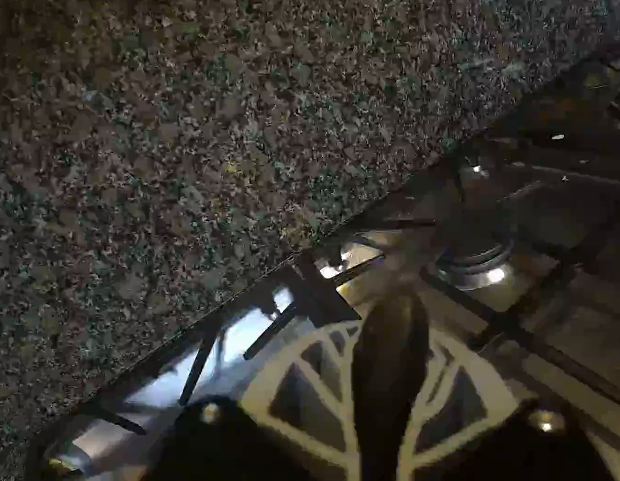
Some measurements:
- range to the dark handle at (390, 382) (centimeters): 9.9
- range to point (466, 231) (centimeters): 40.0
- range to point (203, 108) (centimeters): 46.5
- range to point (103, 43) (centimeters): 41.5
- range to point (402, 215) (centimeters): 46.6
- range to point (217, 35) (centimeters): 44.8
